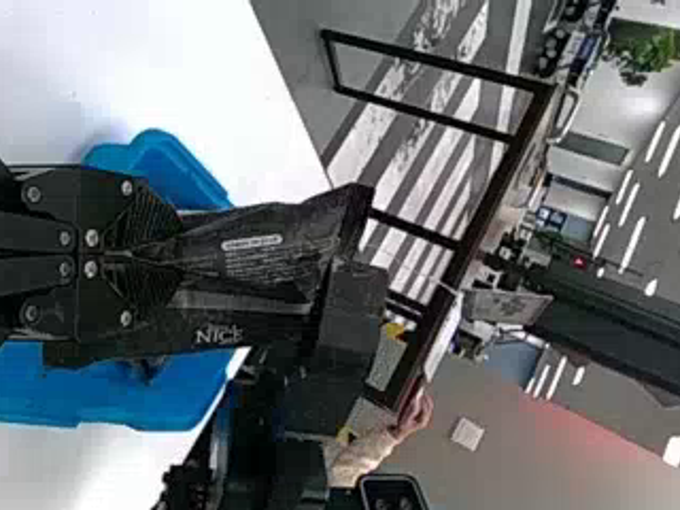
The estimated depth of the surface at (x=185, y=143) from the camera is 0.46 m.
From where the picture was taken, the surface at (x=451, y=37) is about 3.28 m away.
From the camera's viewpoint, the farther of the surface at (x=502, y=304) and the surface at (x=504, y=449) is the surface at (x=504, y=449).
